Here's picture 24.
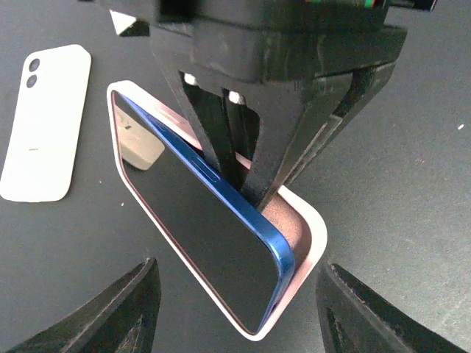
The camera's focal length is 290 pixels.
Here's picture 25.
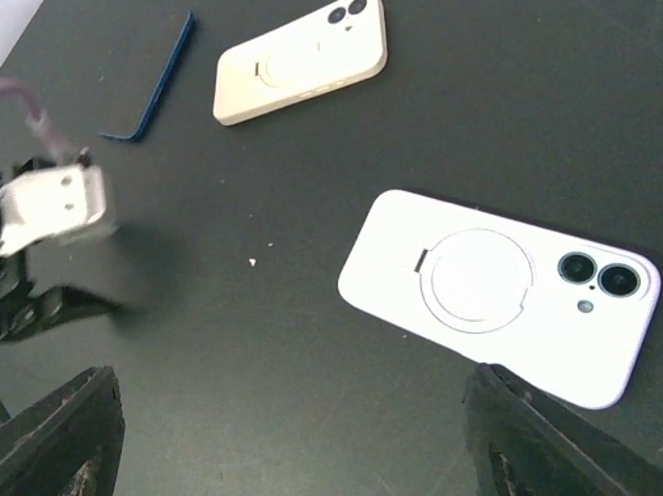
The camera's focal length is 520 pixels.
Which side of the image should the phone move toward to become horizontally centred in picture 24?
Right
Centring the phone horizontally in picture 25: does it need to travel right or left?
Left
